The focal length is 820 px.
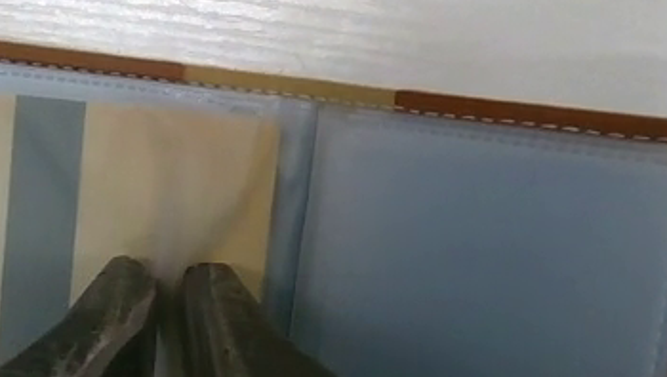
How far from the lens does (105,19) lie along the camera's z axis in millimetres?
153

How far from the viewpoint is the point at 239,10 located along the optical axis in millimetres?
155

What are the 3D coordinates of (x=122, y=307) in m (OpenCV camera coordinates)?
(-0.030, 0.017, 0.113)

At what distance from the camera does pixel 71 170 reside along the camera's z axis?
0.489 feet

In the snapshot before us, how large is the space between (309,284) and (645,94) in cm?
7.0

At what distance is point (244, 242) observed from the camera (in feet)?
0.492

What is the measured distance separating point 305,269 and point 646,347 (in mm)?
61

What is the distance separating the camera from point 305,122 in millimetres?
149

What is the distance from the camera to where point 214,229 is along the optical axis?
15.0 cm

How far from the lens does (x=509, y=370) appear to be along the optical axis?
0.505 ft

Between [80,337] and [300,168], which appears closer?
[80,337]

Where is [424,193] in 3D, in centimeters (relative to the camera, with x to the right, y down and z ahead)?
(1.5, 0.1, 15.0)

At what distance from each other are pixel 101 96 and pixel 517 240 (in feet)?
0.259

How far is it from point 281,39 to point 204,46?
14mm

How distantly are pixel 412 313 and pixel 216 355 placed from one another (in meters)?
0.059

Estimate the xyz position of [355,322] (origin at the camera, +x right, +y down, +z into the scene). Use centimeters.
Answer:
(0.3, 2.4, 15.1)

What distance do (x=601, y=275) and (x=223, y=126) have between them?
7.1cm

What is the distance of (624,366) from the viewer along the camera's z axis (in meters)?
0.155

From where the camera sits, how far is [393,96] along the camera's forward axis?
0.158 m
